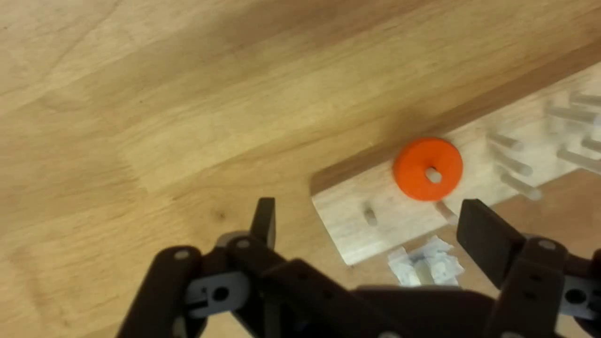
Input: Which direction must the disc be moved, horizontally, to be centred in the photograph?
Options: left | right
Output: left
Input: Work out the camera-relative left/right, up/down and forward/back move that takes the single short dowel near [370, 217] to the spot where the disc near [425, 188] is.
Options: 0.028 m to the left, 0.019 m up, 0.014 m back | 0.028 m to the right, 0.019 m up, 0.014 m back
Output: 0.028 m to the right, 0.019 m up, 0.014 m back
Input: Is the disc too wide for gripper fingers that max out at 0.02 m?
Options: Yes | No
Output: Yes
